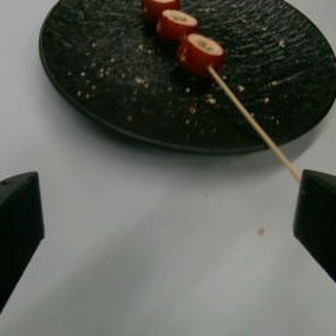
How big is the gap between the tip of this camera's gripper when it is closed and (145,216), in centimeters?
5.2

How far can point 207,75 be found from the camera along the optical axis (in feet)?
0.691

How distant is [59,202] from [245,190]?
0.105 metres

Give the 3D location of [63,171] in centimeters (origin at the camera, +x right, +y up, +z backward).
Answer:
(-6.0, -0.2, -16.9)

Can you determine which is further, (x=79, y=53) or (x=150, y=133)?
(x=79, y=53)

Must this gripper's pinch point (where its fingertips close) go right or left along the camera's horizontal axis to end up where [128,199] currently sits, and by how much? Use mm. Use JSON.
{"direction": "left", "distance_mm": 20}

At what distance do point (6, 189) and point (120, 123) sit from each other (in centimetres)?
9.6

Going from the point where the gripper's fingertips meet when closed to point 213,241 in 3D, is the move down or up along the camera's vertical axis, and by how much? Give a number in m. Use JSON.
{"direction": "down", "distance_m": 0.031}

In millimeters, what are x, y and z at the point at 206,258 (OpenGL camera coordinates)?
(19, -45, -155)

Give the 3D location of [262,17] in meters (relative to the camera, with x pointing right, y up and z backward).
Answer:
(0.078, 0.125, -0.260)

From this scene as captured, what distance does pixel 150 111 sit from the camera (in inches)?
7.30

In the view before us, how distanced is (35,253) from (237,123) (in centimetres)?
13.4

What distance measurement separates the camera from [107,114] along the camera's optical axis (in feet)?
0.554

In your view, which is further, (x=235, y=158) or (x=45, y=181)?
(x=235, y=158)

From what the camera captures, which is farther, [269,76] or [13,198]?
[269,76]

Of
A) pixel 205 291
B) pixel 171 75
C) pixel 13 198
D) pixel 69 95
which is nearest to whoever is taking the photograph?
pixel 13 198

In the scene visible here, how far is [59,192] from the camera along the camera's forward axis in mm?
162

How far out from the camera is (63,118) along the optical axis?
19.1cm

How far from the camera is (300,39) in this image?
0.244 m

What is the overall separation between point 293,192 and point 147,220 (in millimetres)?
88

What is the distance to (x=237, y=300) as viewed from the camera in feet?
0.479

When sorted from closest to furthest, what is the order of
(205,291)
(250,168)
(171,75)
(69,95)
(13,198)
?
(13,198) → (205,291) → (69,95) → (250,168) → (171,75)

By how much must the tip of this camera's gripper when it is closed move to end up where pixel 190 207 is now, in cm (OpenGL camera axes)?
(1.4, -1.4, -5.5)

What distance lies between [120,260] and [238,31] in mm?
206

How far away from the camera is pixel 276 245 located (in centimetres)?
16.4

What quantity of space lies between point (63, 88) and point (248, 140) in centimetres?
10.9

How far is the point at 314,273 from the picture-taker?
159 mm
